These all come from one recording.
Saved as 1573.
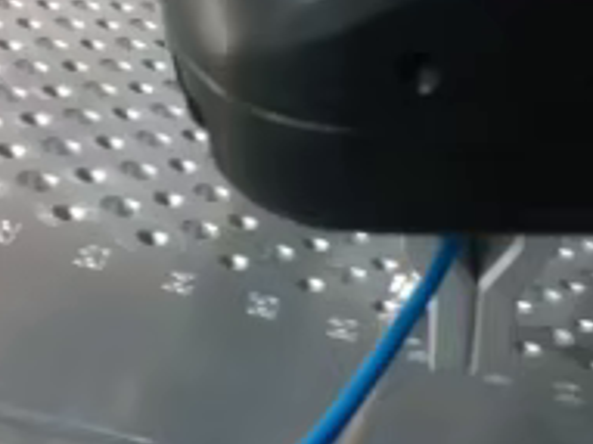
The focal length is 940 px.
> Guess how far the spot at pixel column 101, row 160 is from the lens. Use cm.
26 centimeters
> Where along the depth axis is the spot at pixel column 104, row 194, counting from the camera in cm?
25 centimeters
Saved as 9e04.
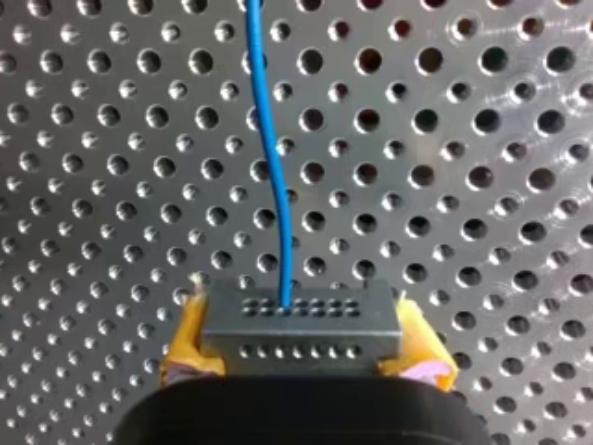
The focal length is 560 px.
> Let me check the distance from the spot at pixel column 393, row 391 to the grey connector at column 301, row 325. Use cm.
4 centimeters
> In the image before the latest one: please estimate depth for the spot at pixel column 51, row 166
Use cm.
25 centimeters
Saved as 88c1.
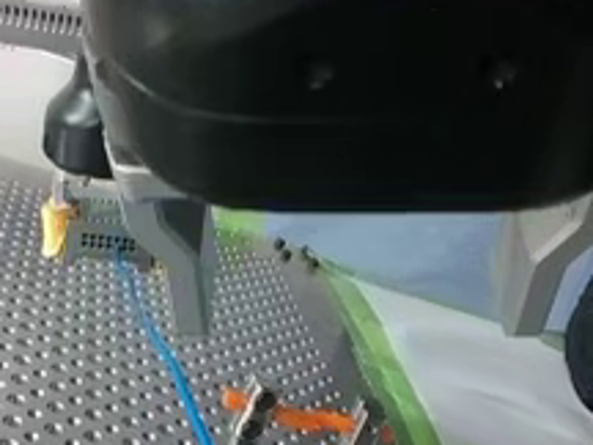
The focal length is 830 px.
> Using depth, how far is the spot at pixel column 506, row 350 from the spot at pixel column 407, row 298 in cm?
11 centimeters
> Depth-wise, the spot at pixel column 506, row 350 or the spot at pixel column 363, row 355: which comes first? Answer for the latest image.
the spot at pixel column 363, row 355
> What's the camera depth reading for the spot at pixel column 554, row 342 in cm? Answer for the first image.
25 centimeters
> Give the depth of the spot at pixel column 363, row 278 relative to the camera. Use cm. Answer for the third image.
88 centimeters
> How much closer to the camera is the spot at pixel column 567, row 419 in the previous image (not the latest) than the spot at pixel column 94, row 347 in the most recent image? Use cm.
27 centimeters
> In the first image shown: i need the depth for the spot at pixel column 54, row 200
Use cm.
24 centimeters
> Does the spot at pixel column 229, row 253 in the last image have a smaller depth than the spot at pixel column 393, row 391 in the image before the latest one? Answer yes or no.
no
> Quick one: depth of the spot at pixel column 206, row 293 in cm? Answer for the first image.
22 centimeters
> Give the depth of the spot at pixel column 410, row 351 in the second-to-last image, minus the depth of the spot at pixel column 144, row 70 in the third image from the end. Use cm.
-20 centimeters
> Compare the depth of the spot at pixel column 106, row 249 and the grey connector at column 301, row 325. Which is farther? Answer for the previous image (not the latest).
the spot at pixel column 106, row 249
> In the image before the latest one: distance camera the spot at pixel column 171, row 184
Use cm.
23 centimeters
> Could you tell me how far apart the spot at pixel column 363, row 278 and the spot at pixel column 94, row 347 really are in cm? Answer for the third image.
42 centimeters
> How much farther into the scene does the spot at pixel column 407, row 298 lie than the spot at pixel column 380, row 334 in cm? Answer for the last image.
14 centimeters
